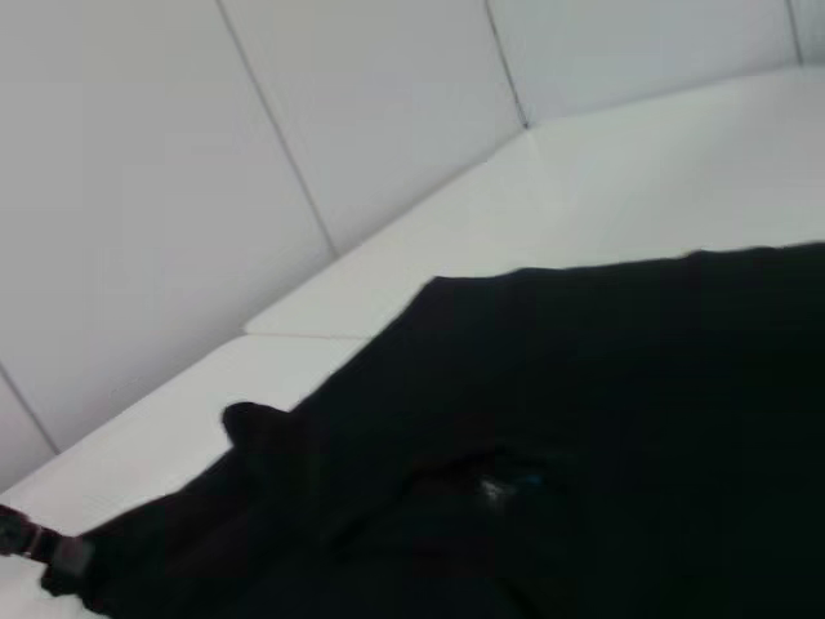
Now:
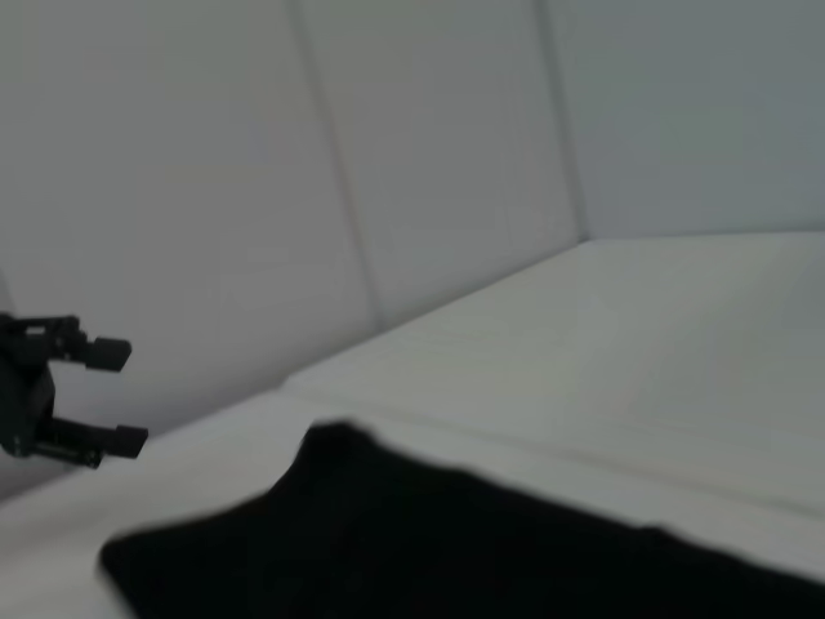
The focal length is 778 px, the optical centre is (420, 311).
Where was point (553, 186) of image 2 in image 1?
[479, 80]
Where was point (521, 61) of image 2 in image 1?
out of view
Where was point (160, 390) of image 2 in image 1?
[127, 356]
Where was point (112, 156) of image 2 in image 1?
[23, 136]
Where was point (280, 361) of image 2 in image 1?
[240, 306]
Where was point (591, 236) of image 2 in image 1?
[526, 124]
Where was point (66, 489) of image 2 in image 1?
[55, 467]
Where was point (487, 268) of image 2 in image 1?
[428, 176]
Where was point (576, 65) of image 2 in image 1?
out of view
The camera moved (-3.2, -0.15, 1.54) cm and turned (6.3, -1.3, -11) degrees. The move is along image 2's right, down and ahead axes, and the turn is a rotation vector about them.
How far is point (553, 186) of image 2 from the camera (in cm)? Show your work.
Same point in image 1: (479, 80)
Lens distortion: small
With the camera's turn undone = (479, 80) rotated by (-6.3, 1.3, 11) degrees = (529, 186)
Disparity in x = 529 - 553 = -24 px
Pixels from centre = 529 - 420 = 109 px
Depth = (focal length × move right - pixels from centre × move ahead) / disparity = (778 × (-3.2) - 109 × 1.54) / (-24) = (-2489.6 - 167.86) / (-24) = -2657.46 / (-24) = 110.7 cm
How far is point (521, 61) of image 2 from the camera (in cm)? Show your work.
Same point in image 1: out of view, so can't triangulate
Estimated depth ≈ 107.2 cm
